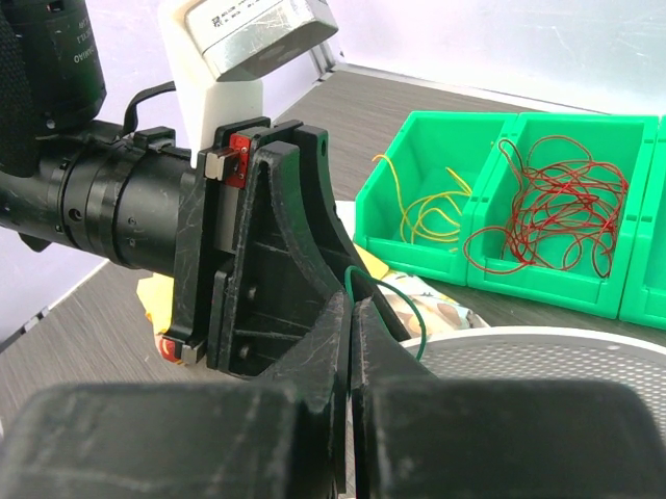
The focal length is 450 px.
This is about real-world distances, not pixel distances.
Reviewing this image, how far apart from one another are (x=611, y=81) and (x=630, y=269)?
0.292 metres

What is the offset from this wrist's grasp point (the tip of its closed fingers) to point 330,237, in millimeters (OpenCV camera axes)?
(-7, -25, 62)

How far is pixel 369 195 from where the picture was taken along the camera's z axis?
17.73 inches

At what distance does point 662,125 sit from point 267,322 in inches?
14.83

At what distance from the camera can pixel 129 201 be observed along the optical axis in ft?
0.609

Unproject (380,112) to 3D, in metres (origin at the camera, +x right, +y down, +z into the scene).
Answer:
(0.072, -0.205, 0.675)

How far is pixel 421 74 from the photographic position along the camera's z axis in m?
0.714

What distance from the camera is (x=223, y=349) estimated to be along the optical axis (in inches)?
7.40

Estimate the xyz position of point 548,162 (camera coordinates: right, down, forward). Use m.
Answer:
(0.221, -0.089, 0.446)

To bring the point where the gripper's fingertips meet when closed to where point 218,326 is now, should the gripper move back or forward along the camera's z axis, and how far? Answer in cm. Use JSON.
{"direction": "forward", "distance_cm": 3.6}

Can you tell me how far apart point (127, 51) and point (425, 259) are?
1.794ft

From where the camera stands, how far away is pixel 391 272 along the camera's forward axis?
0.431m

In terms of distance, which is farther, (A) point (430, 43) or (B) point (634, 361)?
(A) point (430, 43)

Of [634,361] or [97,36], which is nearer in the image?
[634,361]

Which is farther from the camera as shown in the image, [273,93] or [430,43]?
[273,93]

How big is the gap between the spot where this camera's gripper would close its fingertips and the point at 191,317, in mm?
72

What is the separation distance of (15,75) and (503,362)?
21.3cm

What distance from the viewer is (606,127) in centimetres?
39.2

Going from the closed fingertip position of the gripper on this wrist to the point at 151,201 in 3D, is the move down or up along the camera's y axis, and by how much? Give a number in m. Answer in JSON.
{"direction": "up", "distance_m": 0.039}

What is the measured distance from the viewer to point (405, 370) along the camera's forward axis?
0.086 metres

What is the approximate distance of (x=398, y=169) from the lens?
485 mm

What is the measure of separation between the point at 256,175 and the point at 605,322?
1.076 ft

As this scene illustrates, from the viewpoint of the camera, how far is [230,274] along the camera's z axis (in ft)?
0.587

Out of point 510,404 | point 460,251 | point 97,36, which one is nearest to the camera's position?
point 510,404

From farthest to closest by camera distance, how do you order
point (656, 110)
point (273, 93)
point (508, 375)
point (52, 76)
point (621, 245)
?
point (273, 93), point (656, 110), point (621, 245), point (508, 375), point (52, 76)

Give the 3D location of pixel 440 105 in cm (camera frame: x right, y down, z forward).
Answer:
(15.4, -20.5, 63.3)

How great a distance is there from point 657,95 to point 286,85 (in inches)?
23.58
